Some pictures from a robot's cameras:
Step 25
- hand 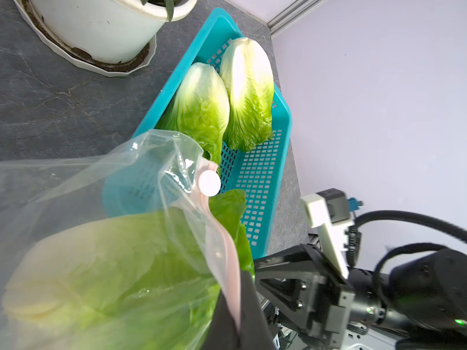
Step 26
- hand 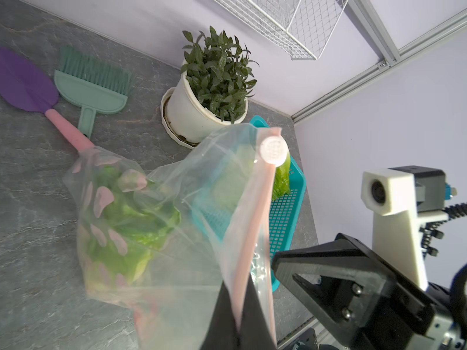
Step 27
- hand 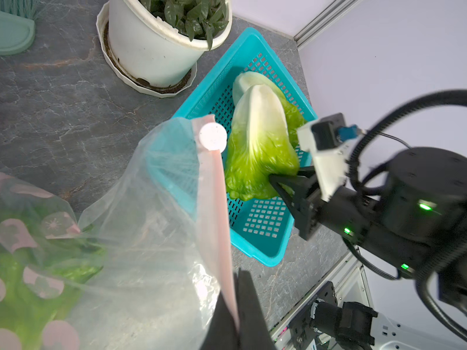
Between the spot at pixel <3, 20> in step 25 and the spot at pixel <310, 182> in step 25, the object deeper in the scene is the spot at pixel <310, 182> in step 25.
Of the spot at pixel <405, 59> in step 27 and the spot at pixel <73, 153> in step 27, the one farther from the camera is the spot at pixel <405, 59> in step 27.
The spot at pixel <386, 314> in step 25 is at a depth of 20.1 cm.
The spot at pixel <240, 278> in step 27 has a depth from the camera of 8.7 cm.
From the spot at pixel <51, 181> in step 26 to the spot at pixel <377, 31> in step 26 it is 80.7 cm.
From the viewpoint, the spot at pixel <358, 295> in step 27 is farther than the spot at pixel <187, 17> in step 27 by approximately 42.6 cm.
